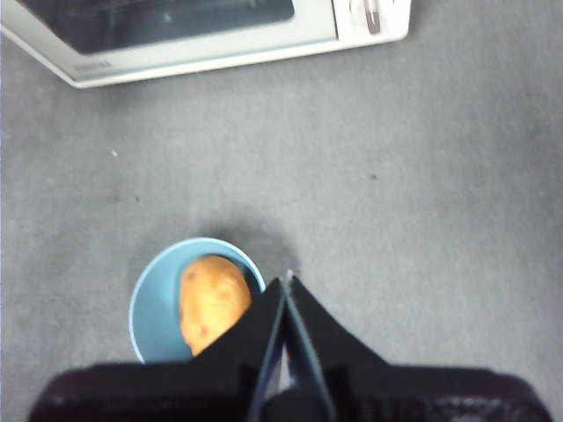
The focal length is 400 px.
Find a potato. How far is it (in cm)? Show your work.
Location: (212, 300)
Opposite edges: (179, 320), (241, 271)
Size in the image = √((241 − 179)² + (320 − 271)²) = 79 px
Actual size ≈ 6.4 cm
Depth = focal length × actual size / size in the image = 400 × 6.4 / 79 = 32.4 cm
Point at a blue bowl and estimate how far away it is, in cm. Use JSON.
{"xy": [154, 303], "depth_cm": 35.2}
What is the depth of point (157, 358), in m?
0.330
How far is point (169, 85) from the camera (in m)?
0.451
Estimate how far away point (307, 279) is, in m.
0.370
